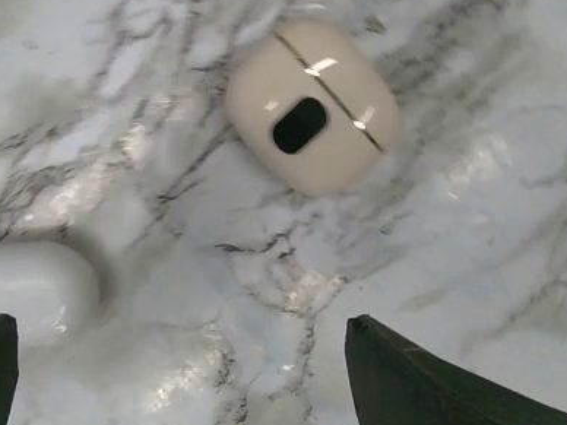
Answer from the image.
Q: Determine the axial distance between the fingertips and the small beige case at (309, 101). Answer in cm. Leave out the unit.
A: 6.7
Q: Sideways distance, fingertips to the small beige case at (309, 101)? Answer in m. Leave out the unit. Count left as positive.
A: -0.038
